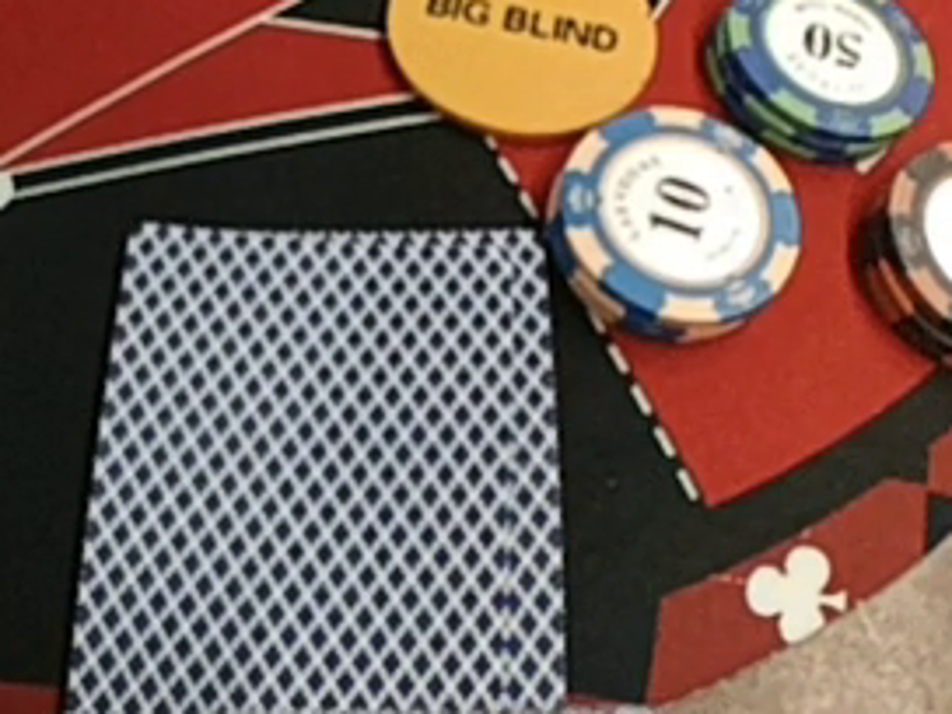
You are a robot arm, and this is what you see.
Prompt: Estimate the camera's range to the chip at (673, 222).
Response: Roughly 17.8 cm from the viewpoint.

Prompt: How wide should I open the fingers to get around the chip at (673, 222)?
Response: 4.0 cm

